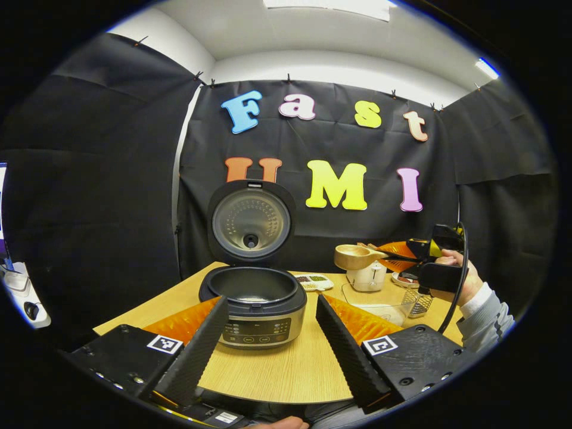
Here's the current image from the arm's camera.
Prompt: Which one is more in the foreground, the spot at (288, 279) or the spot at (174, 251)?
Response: the spot at (288, 279)

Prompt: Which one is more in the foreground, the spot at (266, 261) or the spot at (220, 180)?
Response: the spot at (266, 261)

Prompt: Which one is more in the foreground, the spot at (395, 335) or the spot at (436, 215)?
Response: the spot at (395, 335)

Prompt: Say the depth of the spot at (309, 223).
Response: 0.97m

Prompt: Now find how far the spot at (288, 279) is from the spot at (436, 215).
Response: 0.98m

